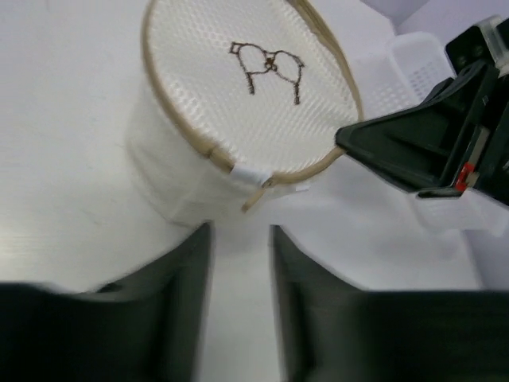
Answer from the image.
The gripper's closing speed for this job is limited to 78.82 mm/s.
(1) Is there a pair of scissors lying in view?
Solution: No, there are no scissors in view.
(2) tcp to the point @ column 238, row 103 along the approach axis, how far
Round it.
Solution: Around 9 centimeters.
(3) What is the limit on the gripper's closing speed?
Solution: The gripper's closing speed is limited to 78.82 mm/s.
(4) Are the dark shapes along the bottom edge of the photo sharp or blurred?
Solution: The dark shapes along the bottom edge are blurred.
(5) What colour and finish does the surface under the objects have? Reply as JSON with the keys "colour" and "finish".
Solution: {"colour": "white", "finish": "smooth"}
